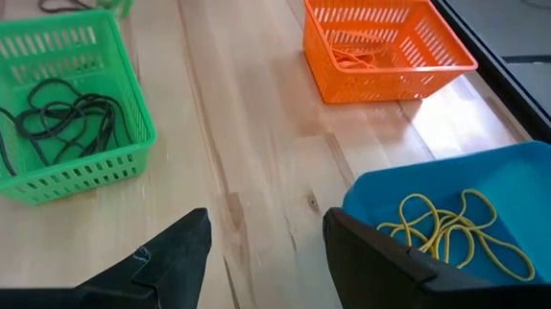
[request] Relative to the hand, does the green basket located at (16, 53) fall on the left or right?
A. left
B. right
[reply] A.
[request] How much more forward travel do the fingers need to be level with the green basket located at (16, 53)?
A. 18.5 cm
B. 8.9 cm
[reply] A.
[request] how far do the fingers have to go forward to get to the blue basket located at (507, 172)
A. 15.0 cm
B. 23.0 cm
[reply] A.
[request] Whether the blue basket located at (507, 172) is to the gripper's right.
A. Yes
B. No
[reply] A.
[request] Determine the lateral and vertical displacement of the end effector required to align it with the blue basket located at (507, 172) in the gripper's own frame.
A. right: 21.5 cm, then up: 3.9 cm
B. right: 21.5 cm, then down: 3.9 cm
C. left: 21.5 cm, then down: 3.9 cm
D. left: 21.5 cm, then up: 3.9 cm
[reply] B.
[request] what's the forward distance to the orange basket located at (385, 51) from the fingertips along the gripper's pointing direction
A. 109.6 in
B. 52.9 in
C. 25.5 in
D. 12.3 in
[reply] D.
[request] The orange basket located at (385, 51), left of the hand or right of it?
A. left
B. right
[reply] B.
